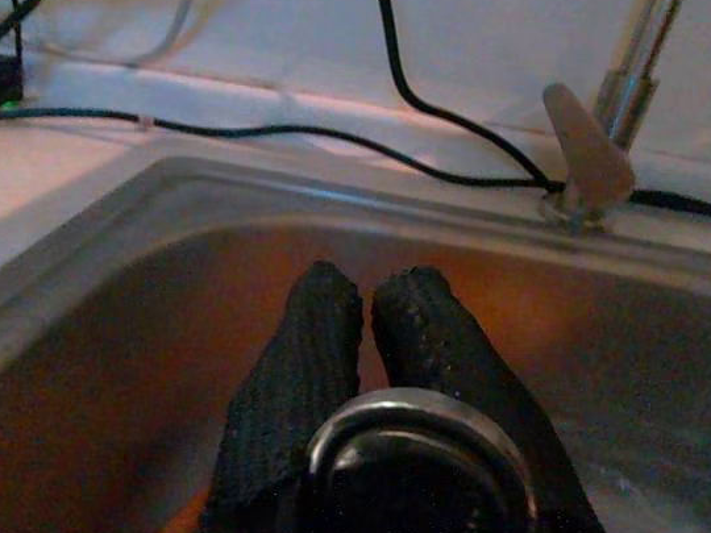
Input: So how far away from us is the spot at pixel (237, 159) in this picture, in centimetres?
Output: The camera is 33.3 centimetres from the spot at pixel (237, 159).
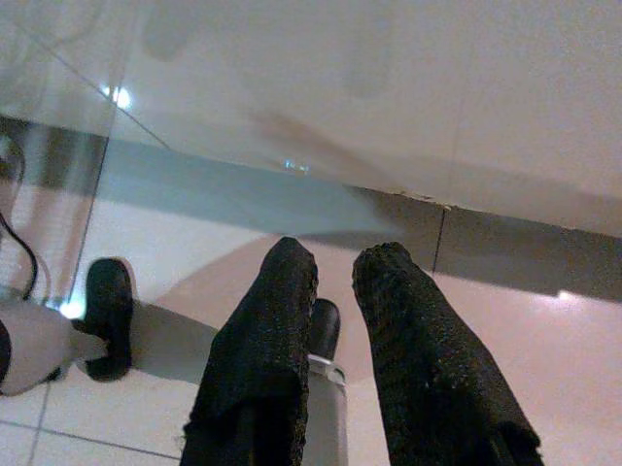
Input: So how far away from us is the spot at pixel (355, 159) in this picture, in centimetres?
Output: The camera is 43.4 centimetres from the spot at pixel (355, 159).
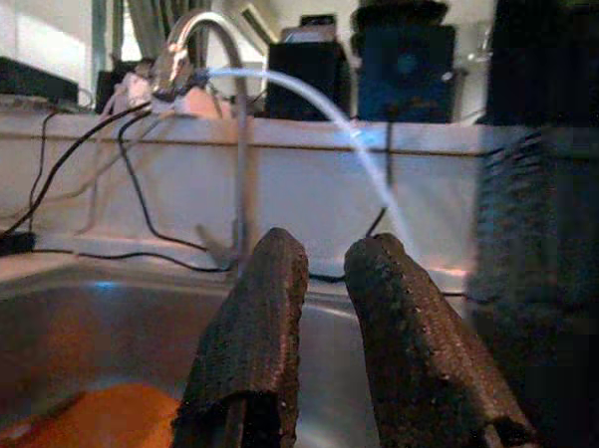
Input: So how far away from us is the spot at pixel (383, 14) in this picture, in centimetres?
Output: The camera is 67.0 centimetres from the spot at pixel (383, 14).
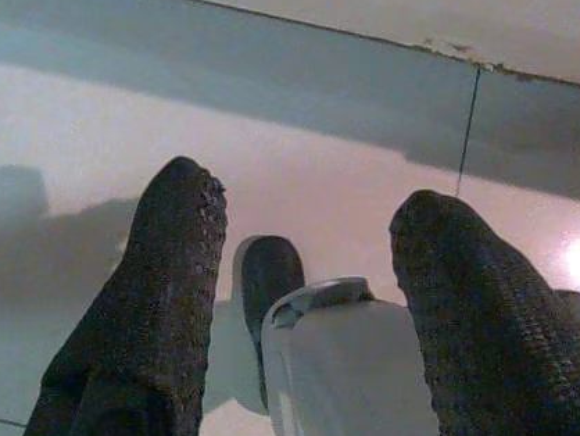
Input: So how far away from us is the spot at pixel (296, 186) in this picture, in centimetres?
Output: The camera is 64.5 centimetres from the spot at pixel (296, 186).
